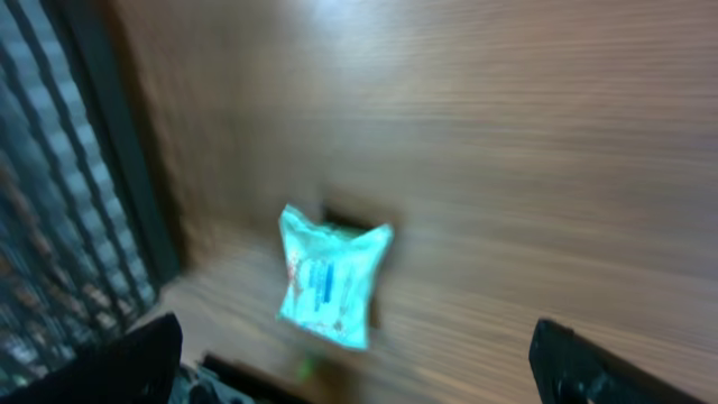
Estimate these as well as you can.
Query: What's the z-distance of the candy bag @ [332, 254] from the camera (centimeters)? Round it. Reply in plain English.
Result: It's about 25cm away.
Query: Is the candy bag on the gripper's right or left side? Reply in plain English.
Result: left
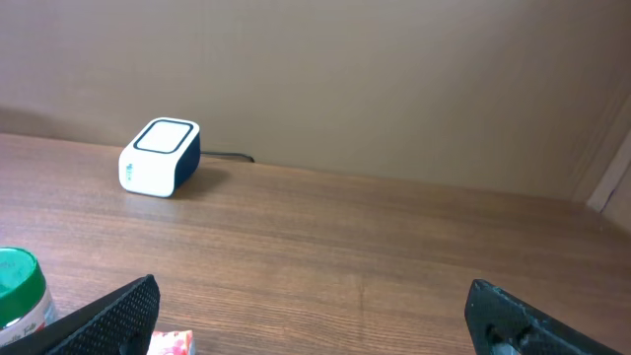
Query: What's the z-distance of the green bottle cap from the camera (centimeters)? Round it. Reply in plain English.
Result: It's about 21cm away.
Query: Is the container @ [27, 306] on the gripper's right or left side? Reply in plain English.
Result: left
